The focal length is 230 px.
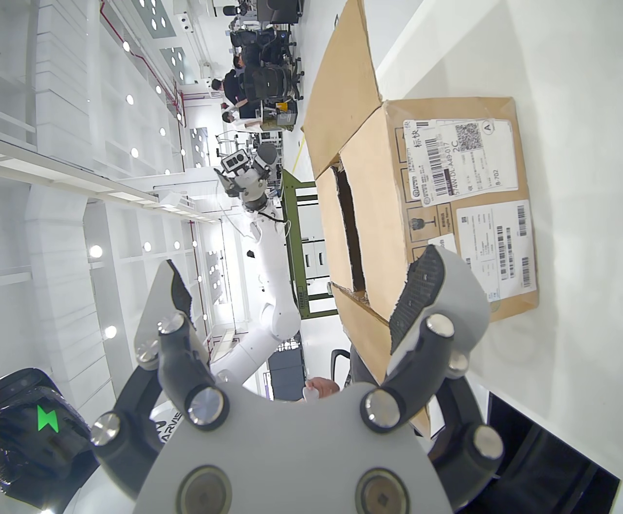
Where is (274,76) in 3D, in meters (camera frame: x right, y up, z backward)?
(-0.430, 2.646, -3.504)

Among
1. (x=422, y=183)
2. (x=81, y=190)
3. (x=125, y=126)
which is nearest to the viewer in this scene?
(x=422, y=183)

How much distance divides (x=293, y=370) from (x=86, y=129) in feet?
20.225

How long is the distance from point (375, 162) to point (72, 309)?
5.697m

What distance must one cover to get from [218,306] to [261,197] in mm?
7245

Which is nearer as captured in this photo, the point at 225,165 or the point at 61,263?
the point at 225,165

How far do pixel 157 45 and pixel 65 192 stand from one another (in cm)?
432.2

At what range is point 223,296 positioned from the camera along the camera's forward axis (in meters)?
7.065

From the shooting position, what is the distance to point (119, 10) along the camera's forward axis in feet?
14.582

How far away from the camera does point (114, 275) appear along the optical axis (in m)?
4.724

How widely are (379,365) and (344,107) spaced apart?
1.152 ft

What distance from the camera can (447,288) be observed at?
0.077m

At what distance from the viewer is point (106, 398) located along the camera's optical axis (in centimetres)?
414.5

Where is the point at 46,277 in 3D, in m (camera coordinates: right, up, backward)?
(-4.246, -0.517, -3.572)

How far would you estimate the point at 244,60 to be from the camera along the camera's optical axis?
11.566 ft

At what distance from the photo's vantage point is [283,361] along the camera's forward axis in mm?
4814

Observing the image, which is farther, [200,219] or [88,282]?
[200,219]

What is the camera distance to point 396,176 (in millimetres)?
214

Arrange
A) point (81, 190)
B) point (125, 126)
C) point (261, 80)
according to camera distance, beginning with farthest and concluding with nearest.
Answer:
point (125, 126) > point (81, 190) > point (261, 80)

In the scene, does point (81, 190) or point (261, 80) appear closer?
point (261, 80)

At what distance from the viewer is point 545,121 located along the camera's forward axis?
0.202m

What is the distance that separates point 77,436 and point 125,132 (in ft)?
21.185

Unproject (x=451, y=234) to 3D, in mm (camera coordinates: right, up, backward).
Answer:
(148, 12, -223)
